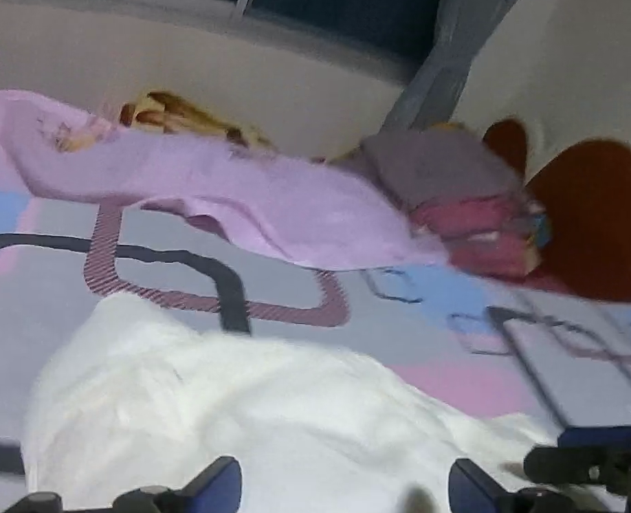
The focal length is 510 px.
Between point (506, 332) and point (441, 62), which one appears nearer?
point (506, 332)

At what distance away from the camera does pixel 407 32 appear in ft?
6.26

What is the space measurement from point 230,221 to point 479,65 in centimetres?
177.9

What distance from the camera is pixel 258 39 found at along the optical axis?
5.744 ft

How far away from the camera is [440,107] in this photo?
201.3cm

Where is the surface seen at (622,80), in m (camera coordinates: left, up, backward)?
(-1.095, 0.703, -1.575)

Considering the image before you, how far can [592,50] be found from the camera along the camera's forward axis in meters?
1.71

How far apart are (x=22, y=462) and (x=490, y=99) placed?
86.92 inches

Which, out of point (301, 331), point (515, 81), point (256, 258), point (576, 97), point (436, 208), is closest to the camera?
point (301, 331)

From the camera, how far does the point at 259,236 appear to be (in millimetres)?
570

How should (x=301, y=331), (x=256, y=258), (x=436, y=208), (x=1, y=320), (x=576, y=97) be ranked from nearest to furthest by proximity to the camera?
(x=1, y=320)
(x=301, y=331)
(x=256, y=258)
(x=436, y=208)
(x=576, y=97)

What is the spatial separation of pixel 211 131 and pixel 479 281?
98.4cm

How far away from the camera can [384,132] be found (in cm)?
203.0

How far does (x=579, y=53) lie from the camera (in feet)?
5.81

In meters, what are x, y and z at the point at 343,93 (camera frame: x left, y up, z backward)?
(-0.099, 0.636, -1.930)

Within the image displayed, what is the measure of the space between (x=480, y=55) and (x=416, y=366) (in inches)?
73.44

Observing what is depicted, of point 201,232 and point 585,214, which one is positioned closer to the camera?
point 201,232

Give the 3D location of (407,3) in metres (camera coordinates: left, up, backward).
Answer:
(-0.340, 1.019, -1.847)

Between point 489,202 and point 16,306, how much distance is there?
1.45 metres

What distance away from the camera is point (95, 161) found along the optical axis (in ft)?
2.48

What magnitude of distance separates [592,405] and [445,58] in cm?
169.3

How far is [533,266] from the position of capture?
163.9cm

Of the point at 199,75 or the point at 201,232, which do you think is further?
the point at 199,75
